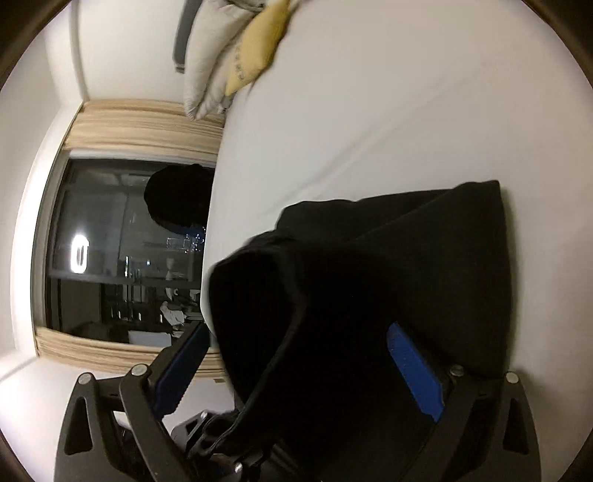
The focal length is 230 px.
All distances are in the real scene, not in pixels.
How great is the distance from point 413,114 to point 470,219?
97mm

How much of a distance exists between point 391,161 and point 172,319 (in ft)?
9.72

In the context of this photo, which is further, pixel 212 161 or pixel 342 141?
pixel 212 161

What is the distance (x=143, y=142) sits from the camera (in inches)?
60.49

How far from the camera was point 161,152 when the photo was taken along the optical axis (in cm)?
162.5

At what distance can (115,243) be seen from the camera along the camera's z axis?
1.67 metres

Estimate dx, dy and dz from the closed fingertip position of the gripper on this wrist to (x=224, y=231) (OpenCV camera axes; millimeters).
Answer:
(-213, -109, 535)

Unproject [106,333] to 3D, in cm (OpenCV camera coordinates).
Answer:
(-228.2, 93.7, 193.4)

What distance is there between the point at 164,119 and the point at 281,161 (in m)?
2.07

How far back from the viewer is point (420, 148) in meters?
0.12

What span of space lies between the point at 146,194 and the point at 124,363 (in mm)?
1298

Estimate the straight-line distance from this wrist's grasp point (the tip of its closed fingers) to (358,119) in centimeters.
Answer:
18.2

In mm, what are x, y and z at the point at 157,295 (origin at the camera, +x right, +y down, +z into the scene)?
(-1723, 496, 2452)

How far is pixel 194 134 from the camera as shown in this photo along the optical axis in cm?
170.8

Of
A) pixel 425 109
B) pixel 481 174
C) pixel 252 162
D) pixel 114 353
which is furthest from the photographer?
pixel 114 353

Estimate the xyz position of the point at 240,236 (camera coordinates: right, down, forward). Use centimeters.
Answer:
(-11.9, -4.3, 48.8)

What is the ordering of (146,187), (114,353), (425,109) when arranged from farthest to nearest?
(146,187) > (114,353) > (425,109)

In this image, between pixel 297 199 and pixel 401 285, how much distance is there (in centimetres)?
18.7

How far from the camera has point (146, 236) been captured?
6.017 feet

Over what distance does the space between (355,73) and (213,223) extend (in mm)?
836

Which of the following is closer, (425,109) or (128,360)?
(425,109)

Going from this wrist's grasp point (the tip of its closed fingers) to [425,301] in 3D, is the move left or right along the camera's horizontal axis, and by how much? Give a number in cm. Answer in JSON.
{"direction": "right", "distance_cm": 6.3}

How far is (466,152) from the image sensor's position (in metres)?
0.10

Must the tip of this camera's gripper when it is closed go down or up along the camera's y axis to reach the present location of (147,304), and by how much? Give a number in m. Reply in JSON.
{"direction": "down", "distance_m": 0.575}

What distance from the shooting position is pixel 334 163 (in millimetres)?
209

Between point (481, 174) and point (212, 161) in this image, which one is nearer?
point (481, 174)

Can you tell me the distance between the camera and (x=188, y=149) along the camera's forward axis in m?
1.71
